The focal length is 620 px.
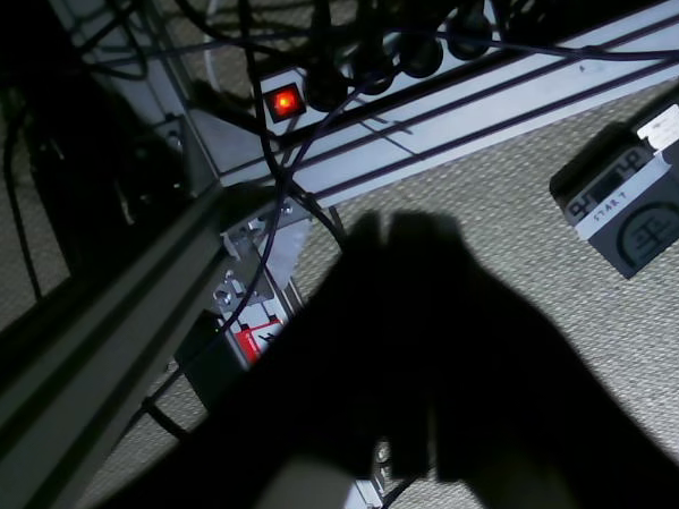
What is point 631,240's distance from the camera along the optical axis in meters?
0.582

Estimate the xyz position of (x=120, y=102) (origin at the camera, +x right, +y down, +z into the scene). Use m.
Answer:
(-0.188, -0.132, 0.585)

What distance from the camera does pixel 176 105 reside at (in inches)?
23.06

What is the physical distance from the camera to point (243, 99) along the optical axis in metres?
0.593

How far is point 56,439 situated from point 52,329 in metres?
0.066

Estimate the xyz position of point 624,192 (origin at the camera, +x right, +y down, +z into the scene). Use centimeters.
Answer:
(26.9, -5.9, 56.1)

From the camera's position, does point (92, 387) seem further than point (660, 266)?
No

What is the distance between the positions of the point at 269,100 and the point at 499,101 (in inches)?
8.06

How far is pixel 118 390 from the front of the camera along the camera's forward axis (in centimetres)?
36.0

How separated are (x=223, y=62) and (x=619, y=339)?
1.606ft

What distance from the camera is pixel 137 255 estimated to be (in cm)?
43.5

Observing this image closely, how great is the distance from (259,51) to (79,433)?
37.8 centimetres

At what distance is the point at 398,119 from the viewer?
1.812 ft

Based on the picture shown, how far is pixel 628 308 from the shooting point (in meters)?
0.631

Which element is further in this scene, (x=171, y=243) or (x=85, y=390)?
(x=171, y=243)

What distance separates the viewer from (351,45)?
552 mm

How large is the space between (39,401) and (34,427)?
0.051 feet

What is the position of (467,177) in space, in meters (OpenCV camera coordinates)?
(0.126, -0.075, 0.599)

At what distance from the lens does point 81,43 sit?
0.575 metres

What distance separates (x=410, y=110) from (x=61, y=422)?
14.58 inches

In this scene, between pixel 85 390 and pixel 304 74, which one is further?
pixel 304 74
